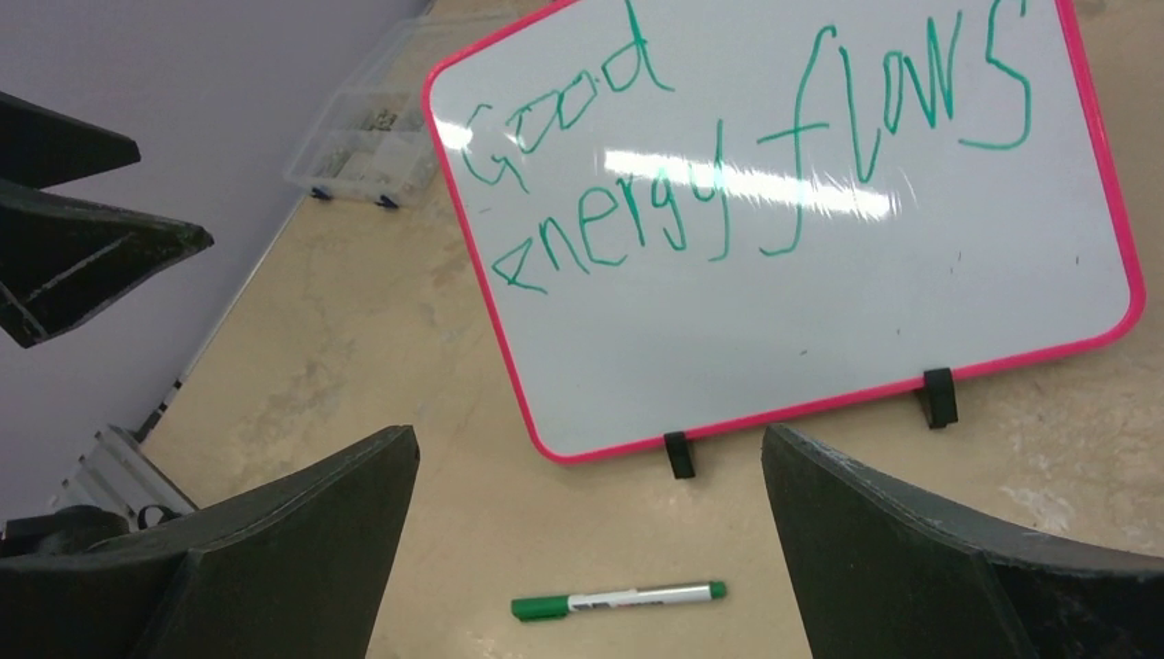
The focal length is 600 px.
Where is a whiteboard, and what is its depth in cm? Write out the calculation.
Position in the image: (785, 192)
Opposite edges: (473, 255), (1098, 115)
Apparent size = sqrt((1098 - 473)^2 + (255 - 115)^2) = 640 px
Actual size: about 34.9 cm
Distance from the camera = focal length * actual size / apparent size = 600 * 34.9 / 640 = 32.7 cm
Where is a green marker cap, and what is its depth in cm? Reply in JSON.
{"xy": [531, 610], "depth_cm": 38.6}
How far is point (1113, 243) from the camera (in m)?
0.292
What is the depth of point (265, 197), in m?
0.741
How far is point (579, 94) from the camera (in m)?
0.361
